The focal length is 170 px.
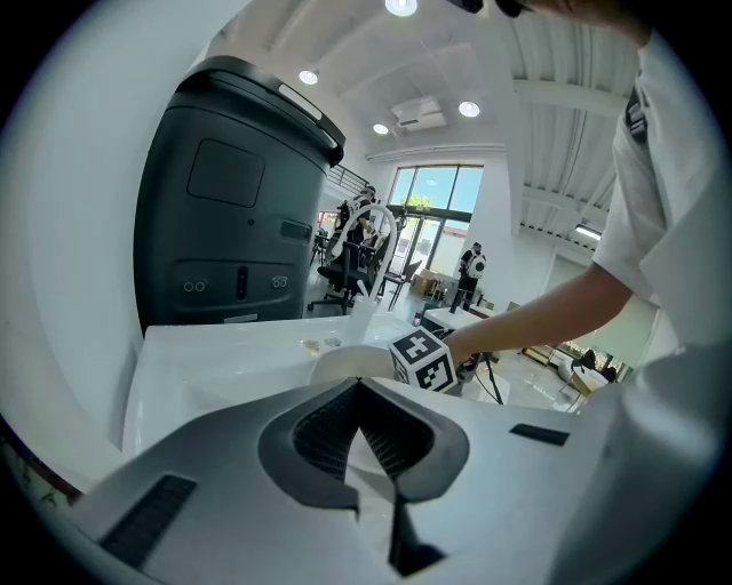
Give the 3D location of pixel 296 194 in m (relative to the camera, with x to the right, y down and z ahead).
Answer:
(-0.179, -0.263, 0.415)

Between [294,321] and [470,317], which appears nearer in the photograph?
[294,321]

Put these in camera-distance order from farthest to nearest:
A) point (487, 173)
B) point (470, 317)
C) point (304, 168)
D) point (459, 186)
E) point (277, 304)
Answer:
point (459, 186) → point (487, 173) → point (470, 317) → point (277, 304) → point (304, 168)

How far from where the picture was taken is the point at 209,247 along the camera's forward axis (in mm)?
288

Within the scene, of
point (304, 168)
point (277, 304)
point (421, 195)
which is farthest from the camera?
point (421, 195)

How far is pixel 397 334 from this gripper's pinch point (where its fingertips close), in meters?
0.45

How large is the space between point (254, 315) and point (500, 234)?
4.79 m

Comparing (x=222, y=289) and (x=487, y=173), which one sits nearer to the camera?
(x=222, y=289)

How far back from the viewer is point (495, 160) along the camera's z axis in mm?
3100

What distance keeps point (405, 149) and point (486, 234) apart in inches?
144.81

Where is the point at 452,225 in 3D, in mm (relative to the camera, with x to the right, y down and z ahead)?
(2578, -1899, 4451)

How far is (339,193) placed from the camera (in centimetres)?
553.9

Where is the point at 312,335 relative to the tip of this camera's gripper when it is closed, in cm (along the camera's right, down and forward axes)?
(-12.4, 5.0, 27.5)

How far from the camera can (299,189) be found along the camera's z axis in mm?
414

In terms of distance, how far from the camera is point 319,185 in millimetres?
474

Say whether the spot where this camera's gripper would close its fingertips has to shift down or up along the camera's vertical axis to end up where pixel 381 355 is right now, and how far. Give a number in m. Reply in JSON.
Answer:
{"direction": "down", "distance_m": 0.106}

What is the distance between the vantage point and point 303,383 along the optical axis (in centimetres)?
26.8

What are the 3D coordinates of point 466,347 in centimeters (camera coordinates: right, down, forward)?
(17.0, 9.3, 25.0)

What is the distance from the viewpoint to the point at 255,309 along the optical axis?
0.43 m

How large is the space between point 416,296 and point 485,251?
2.04 meters

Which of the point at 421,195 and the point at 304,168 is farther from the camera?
the point at 421,195

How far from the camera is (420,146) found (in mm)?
4117

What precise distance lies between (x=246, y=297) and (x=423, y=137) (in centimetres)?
624.4

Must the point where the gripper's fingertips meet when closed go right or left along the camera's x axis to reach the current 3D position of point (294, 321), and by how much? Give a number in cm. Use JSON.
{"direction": "left", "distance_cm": 17.0}

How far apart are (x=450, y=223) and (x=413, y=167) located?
252.7cm

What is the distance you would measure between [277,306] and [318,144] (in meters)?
0.50

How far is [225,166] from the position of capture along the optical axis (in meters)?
0.24
